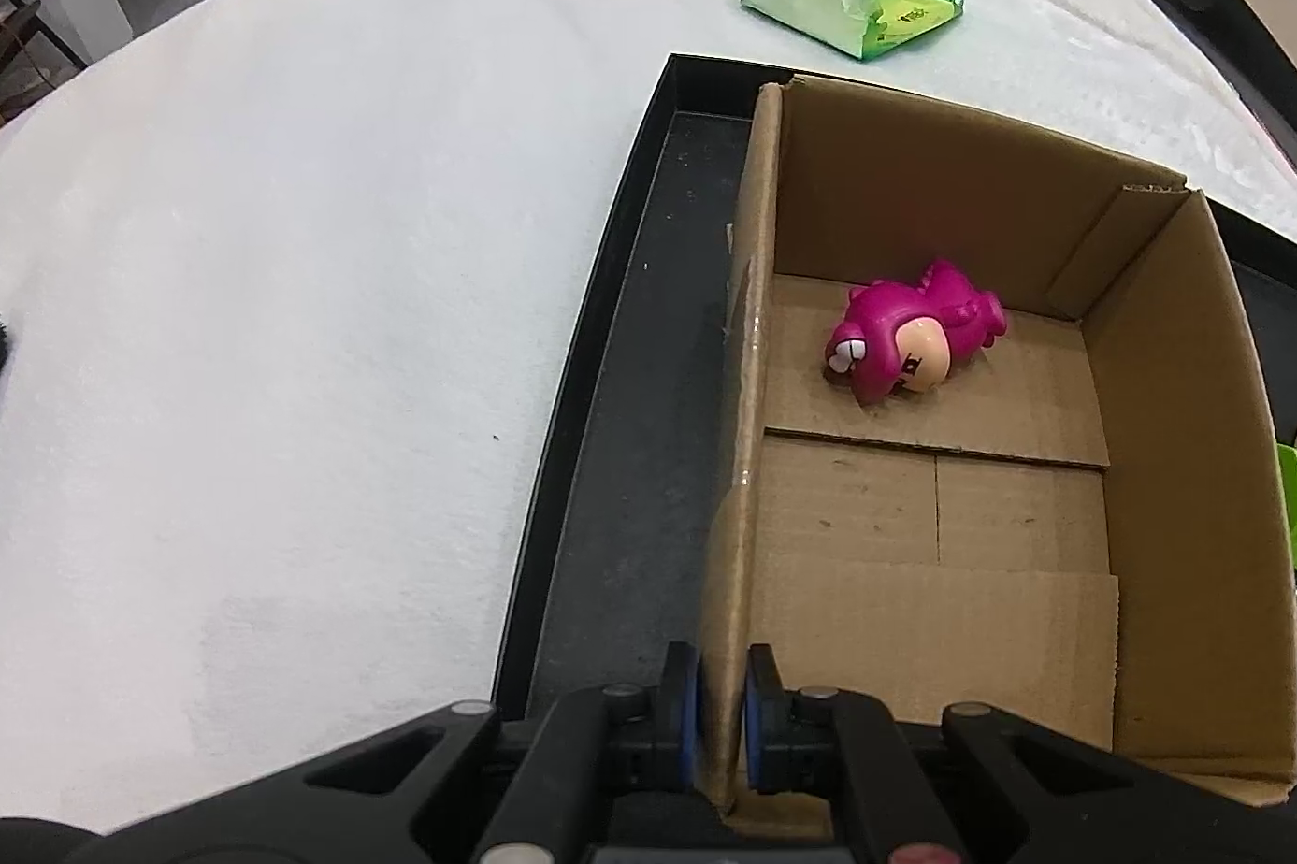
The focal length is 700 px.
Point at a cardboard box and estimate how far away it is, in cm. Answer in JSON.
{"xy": [1054, 534], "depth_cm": 22.0}
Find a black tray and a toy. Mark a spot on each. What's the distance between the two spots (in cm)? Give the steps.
Black tray: pixel (627, 480), depth ≈ 23.1 cm
Toy: pixel (903, 336), depth ≈ 21.2 cm
Difference across the image ≈ 10.0 cm
Depth difference = 23.1 − 21.2 = 1.9 cm
Distance = √(difference across the image² + depth difference²) = √(10.0² + 1.9²) = 10.2 cm
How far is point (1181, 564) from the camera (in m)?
0.18
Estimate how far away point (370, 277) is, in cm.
25.8
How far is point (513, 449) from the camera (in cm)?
23.5
